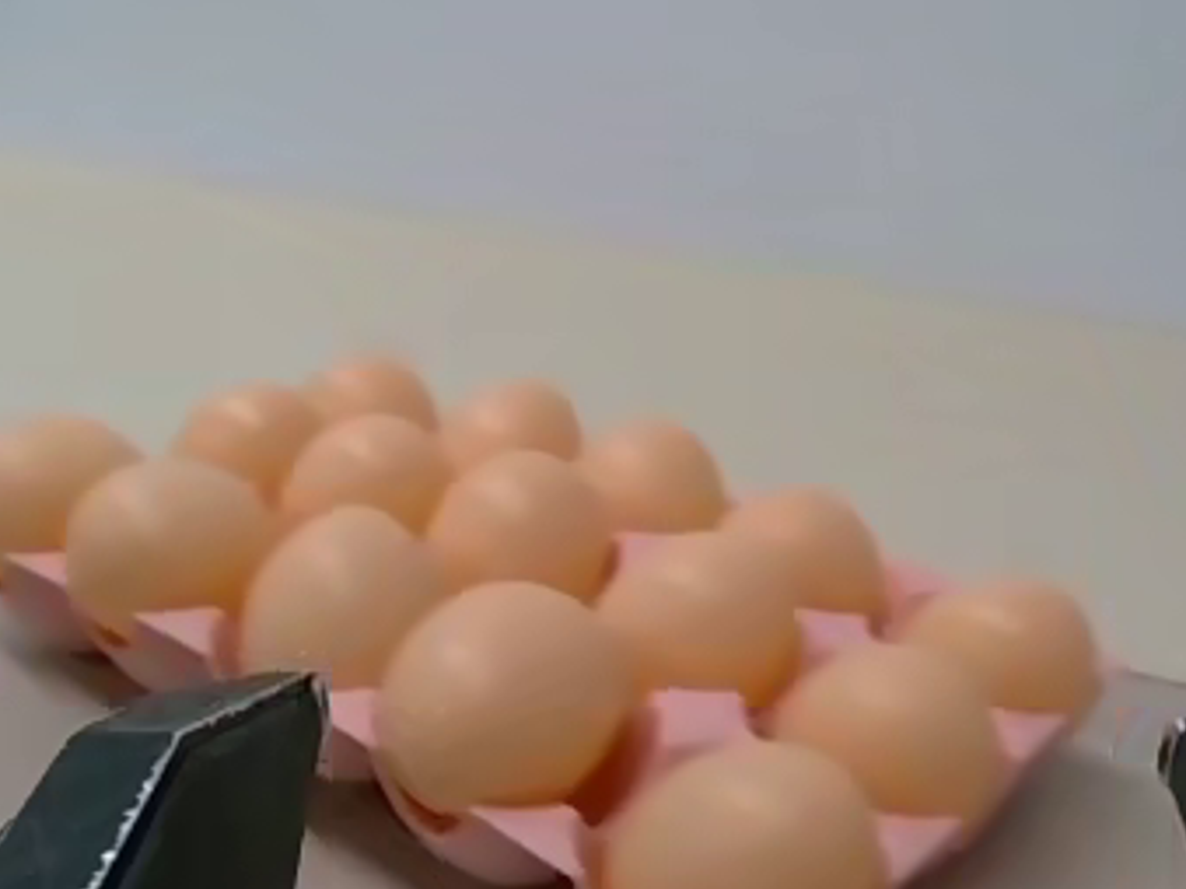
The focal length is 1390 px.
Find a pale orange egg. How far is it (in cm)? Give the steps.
Position in the image: (166, 537)
Endpoints: (67, 560), (272, 517)
Size in the image = √((272 - 67)² + (560 - 517)²) = 209 px
Actual size ≈ 4.1 cm
Depth = focal length · actual size / size in the image = 1390 · 4.1 / 209 = 27.3 cm
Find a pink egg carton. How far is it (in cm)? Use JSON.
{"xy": [173, 649], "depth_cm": 26.6}
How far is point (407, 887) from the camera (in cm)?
25.1
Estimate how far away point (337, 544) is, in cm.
26.2
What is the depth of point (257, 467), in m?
0.328
